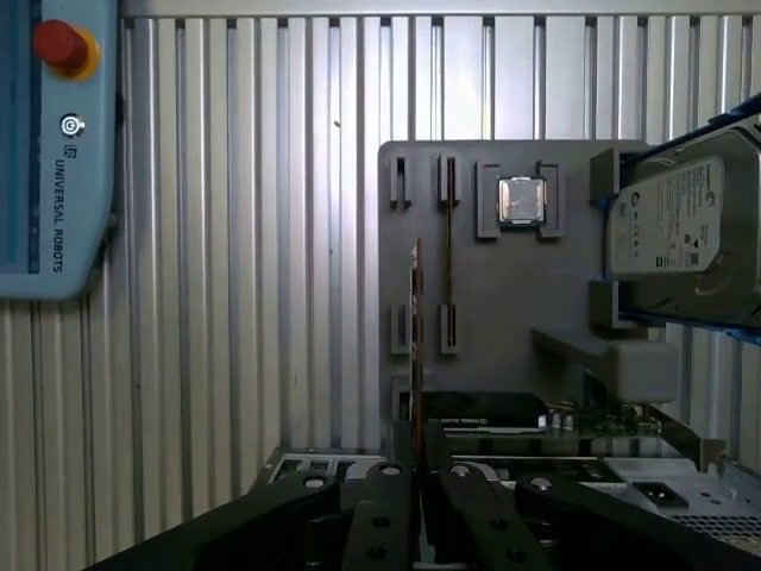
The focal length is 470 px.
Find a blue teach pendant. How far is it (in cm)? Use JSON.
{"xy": [54, 143], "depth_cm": 32.4}
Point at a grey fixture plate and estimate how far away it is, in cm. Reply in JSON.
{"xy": [511, 322], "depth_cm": 35.6}
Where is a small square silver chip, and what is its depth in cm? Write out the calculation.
Pixel: (522, 200)
Edges: (521, 176), (521, 225)
Size in pixels = 225 - 176 = 49 px
Actual size ~ 3.5 cm
Depth = focal length * actual size / size in pixels = 470 * 3.5 / 49 = 33.6 cm
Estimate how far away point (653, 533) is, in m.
0.088
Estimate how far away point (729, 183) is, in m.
0.228
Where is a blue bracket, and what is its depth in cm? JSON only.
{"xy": [721, 123], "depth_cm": 23.3}
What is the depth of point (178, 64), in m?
0.359
